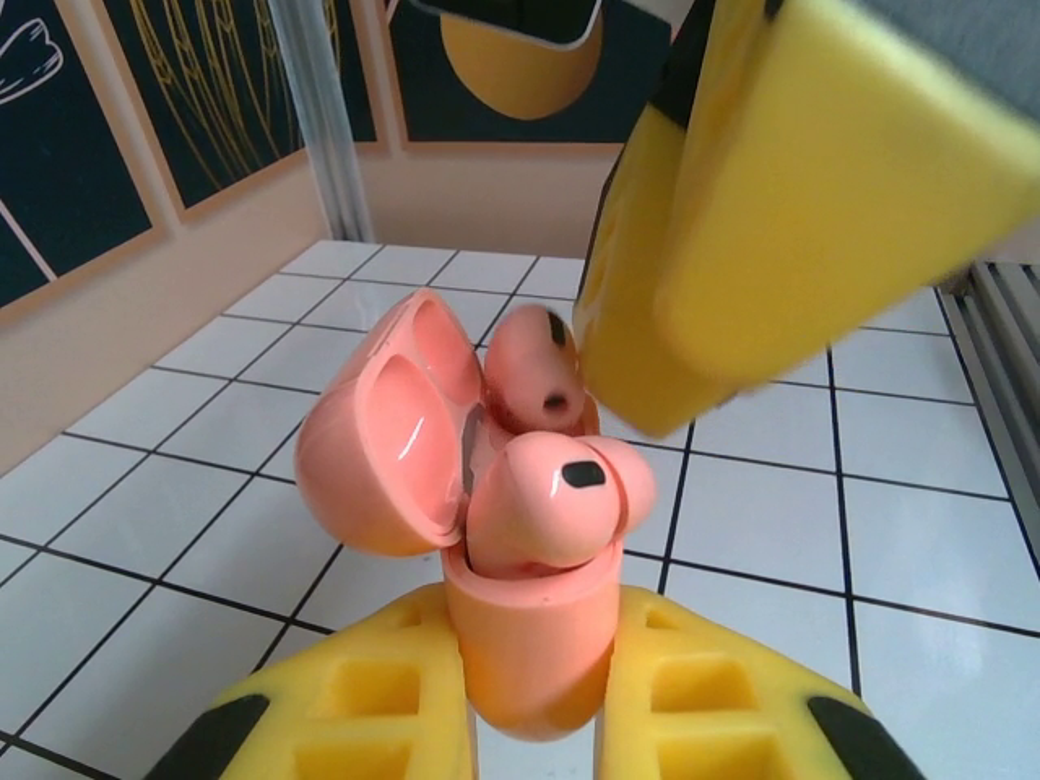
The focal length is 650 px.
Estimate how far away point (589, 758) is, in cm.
29.8
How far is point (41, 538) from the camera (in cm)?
43.8
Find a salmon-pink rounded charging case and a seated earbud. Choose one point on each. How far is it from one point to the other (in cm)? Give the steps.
Salmon-pink rounded charging case: pixel (398, 439), depth ~ 7.4 cm
Seated earbud: pixel (558, 496), depth ~ 6.5 cm
Offset in the image plane ~ 1.8 cm
Depth offset = 7.4 - 6.5 = 0.9 cm
Total distance = sqrt(offset in the image plane**2 + depth offset**2) = sqrt(1.8**2 + 0.9**2) = 2.0 cm
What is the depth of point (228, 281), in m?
0.693
